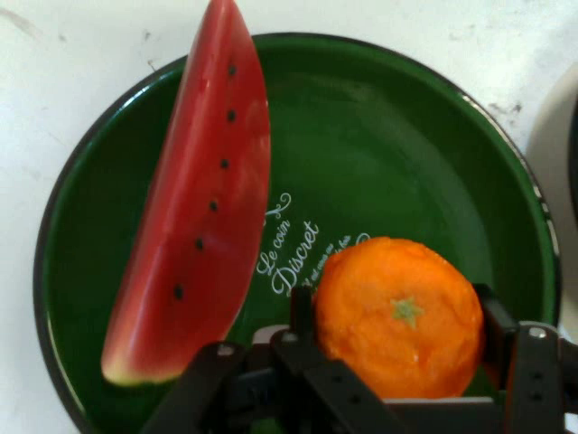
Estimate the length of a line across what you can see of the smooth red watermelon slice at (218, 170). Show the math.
Real size ≈ 14.5 cm
Edge pixels: (155, 382), (255, 48)
Apparent size = √((255 - 155)² + (382 - 48)²) = 349 px
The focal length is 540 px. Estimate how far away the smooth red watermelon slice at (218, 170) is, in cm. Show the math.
Depth = focal length × real size / apparent size = 540 × 14.5 / 349 = 22.4 cm
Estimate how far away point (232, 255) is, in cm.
23.4
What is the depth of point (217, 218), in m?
0.219
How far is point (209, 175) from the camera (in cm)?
21.1
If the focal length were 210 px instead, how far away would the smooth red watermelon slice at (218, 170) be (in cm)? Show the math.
Depth = focal length × real size / apparent size = 210 × 14.5 / 349 = 8.7 cm
